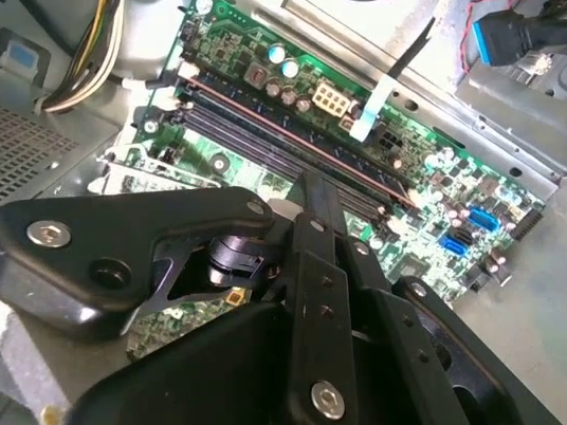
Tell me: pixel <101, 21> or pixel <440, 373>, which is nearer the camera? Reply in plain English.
Pretty sure it's pixel <440, 373>.
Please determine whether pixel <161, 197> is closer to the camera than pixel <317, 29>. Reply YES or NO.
YES
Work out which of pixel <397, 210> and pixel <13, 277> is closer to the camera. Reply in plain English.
Going with pixel <13, 277>.
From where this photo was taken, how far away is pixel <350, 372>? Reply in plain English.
The camera is 2.7 inches from pixel <350, 372>.
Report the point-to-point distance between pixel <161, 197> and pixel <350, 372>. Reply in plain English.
Best guess: 2.2 inches.
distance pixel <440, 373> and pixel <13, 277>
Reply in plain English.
~3.0 inches
